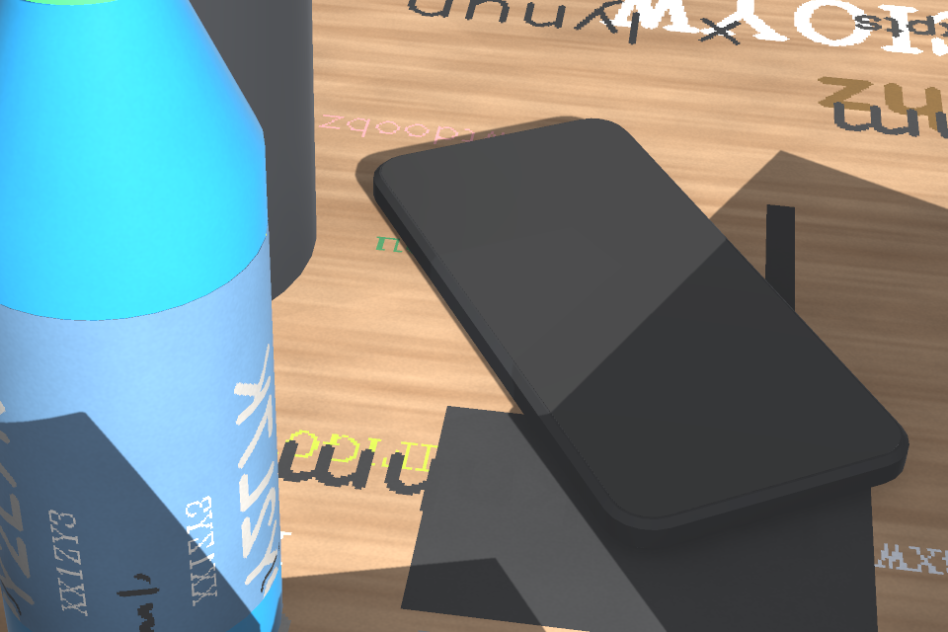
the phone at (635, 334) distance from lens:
42.7 centimetres
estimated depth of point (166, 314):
29.3 centimetres
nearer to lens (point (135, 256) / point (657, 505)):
Point (135, 256)
